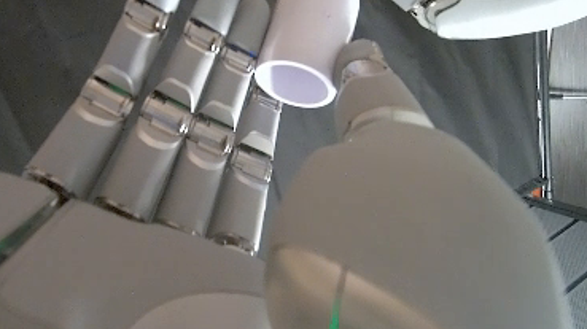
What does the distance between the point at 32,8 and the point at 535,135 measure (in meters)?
1.20

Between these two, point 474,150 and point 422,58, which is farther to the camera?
point 474,150

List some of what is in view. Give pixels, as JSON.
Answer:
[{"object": "white connector", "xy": [315, 24]}]

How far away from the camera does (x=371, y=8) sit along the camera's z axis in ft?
2.39

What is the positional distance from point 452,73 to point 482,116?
0.15m

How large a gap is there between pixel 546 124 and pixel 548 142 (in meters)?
0.05

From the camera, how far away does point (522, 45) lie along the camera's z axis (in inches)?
39.07

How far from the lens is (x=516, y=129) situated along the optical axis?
1.05 metres

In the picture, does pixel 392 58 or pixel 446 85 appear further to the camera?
pixel 446 85

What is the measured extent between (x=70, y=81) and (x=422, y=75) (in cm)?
70.8

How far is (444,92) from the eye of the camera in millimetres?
884

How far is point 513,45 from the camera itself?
0.97 metres

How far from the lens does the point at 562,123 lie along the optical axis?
2.00 meters

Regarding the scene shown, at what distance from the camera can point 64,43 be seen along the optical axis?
17.90 inches

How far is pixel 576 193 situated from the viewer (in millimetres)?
2038

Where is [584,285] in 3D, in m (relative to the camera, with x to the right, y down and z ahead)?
(1.053, 0.409, 1.632)

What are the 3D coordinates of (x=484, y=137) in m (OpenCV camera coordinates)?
(0.449, -0.067, 0.988)

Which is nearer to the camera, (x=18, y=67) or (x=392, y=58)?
(x=18, y=67)
